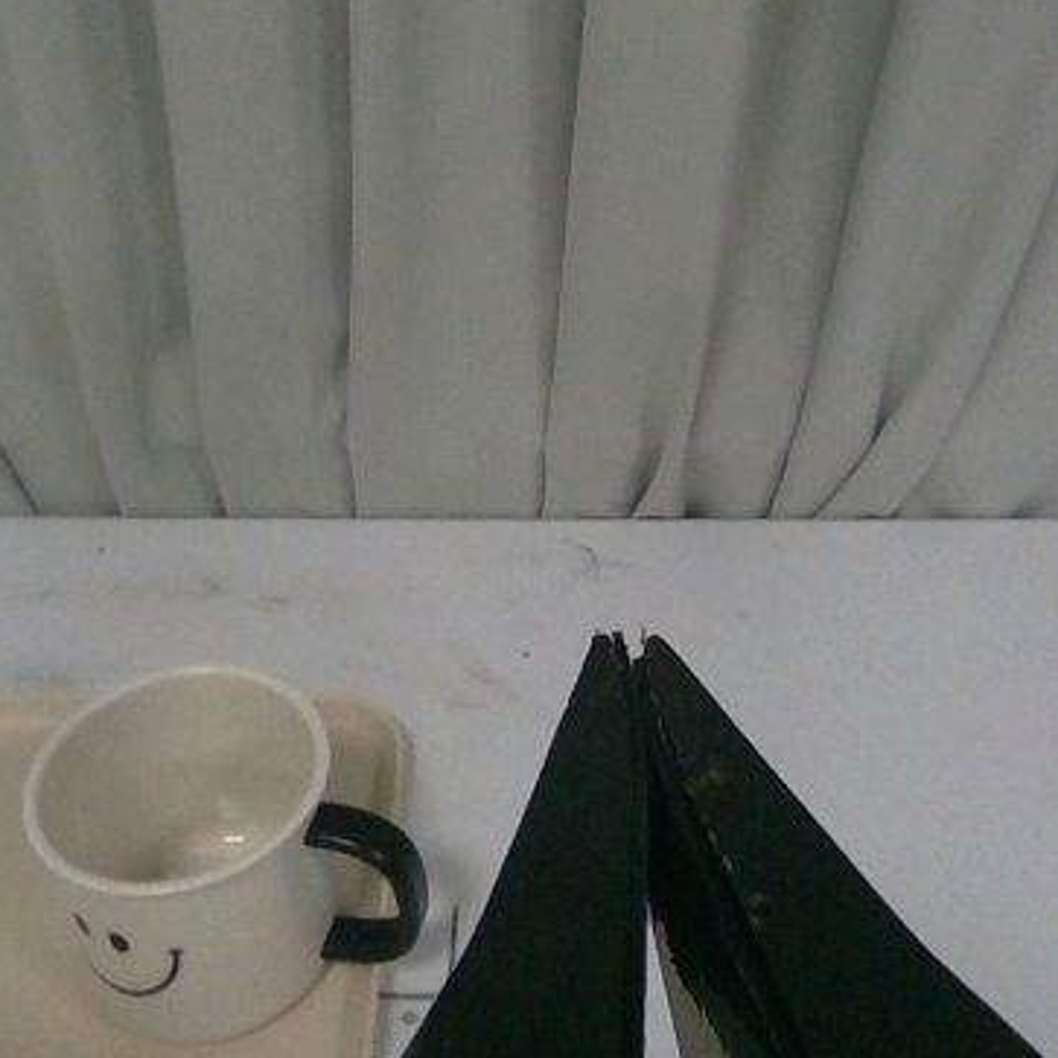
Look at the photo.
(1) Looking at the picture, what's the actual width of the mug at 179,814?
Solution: 8.5 centimeters
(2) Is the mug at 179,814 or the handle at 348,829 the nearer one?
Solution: the handle
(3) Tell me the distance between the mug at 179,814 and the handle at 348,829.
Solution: 11.1 centimeters
